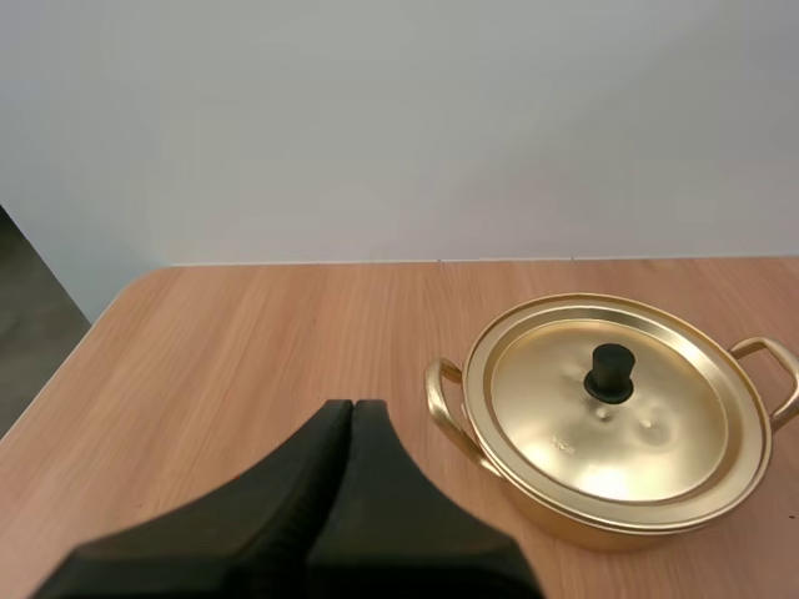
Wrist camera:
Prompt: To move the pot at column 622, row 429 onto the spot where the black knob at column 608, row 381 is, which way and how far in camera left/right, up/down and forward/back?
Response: 0.5 centimeters to the left, 2.6 centimeters up and 0.7 centimeters forward

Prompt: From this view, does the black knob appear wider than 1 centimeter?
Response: Yes

